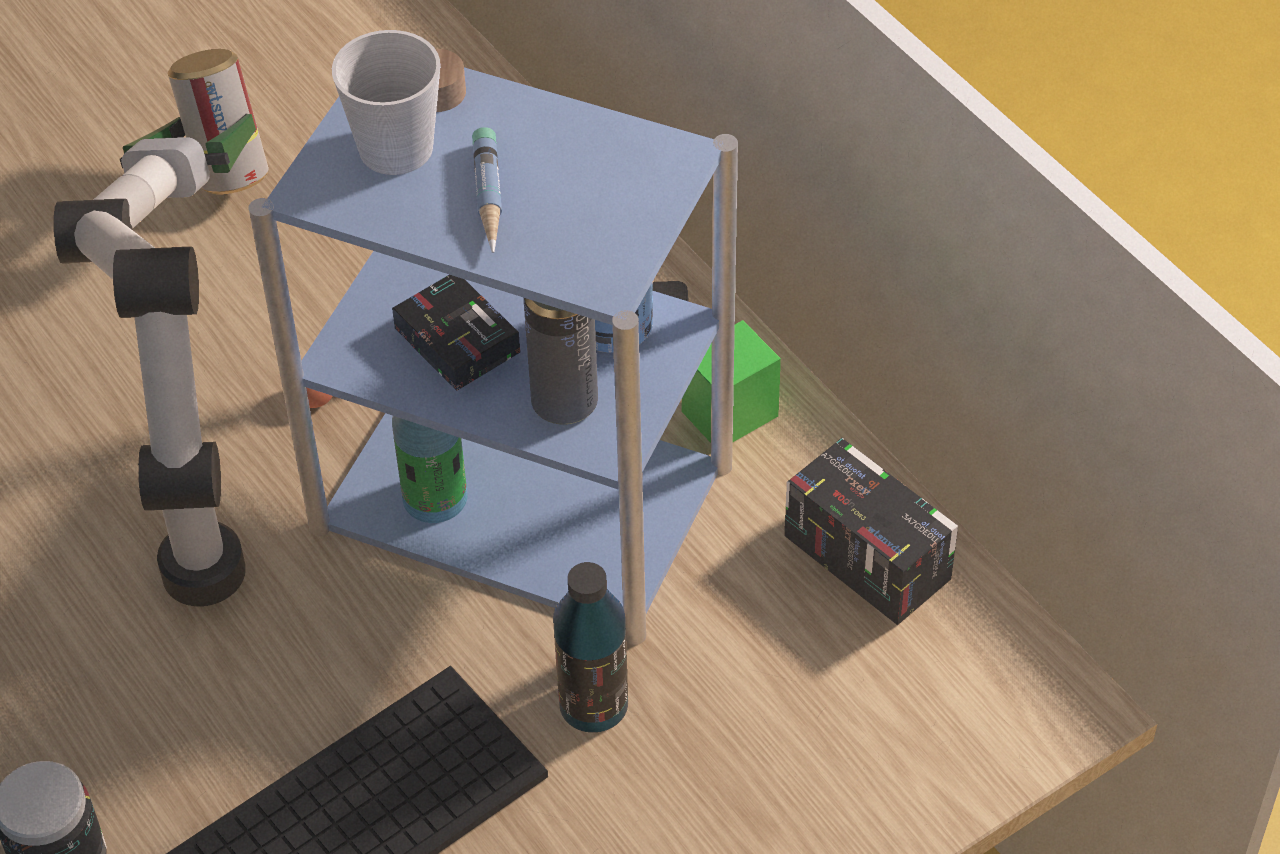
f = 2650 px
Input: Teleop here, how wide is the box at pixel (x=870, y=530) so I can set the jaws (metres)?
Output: about 0.10 m
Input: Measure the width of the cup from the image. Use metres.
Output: about 0.07 m
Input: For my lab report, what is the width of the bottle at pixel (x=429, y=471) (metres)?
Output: about 0.06 m
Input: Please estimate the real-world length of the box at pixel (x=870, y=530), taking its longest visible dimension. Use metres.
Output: about 0.15 m
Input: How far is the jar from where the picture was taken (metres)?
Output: about 1.99 m
